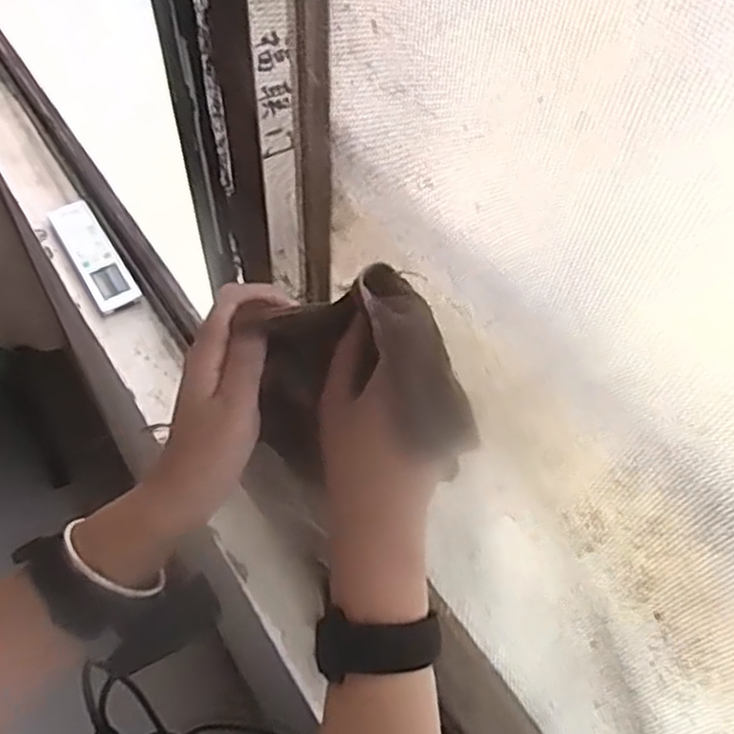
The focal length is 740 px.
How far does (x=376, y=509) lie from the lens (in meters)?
0.379

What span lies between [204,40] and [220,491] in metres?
0.232

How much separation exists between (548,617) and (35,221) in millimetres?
817

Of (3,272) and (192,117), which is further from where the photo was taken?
(3,272)

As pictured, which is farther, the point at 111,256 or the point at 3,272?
the point at 3,272

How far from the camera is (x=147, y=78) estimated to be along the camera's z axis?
67.83 inches

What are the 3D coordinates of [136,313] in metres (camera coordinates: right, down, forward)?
(-0.269, -0.062, 0.864)

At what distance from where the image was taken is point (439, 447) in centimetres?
37.2

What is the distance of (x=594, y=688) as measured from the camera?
0.399m

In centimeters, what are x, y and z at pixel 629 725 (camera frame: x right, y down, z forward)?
(13.4, 18.3, 37.9)

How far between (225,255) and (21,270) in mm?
940

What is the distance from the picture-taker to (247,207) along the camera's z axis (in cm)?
47.4

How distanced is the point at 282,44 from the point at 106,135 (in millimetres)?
1600

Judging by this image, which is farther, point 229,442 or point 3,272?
point 3,272

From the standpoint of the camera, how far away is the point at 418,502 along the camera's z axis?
1.241 feet

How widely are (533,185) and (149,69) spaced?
162.2cm

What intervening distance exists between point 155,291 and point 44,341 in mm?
678

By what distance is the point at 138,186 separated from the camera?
190.5 cm

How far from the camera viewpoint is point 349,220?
46.4 centimetres

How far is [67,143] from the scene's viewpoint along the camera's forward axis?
95.1cm

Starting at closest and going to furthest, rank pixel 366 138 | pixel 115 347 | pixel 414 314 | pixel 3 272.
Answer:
pixel 366 138, pixel 414 314, pixel 115 347, pixel 3 272

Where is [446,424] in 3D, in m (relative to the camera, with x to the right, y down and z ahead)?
(0.039, 0.029, 0.370)

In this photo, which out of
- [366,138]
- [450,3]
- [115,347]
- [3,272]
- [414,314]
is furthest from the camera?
[3,272]
